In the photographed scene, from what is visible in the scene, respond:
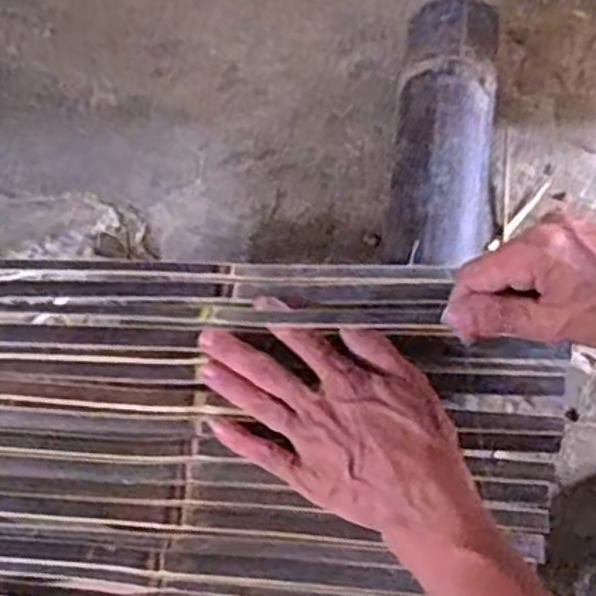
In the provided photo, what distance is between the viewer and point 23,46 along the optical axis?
681 millimetres

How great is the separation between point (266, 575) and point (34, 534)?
146 mm

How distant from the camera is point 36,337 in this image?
548mm

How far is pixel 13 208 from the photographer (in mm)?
636

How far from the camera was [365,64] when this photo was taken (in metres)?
0.67

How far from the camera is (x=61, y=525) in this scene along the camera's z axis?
500 mm

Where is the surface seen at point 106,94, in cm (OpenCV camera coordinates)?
(-14.9, -15.5, 66.6)

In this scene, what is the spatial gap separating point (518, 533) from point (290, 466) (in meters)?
0.14

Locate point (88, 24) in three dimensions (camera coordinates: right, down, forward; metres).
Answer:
(-0.168, -0.215, 0.691)

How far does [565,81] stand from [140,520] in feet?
1.48

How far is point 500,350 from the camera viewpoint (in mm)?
510

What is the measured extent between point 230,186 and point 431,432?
26.6 centimetres

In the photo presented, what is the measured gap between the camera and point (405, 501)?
0.43 metres

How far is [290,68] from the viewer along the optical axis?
2.193ft

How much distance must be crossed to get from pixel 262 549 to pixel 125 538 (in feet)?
0.28

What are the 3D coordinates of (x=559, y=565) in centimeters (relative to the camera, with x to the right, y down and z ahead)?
(16.9, 17.4, 52.8)

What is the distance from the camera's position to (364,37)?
0.68 metres
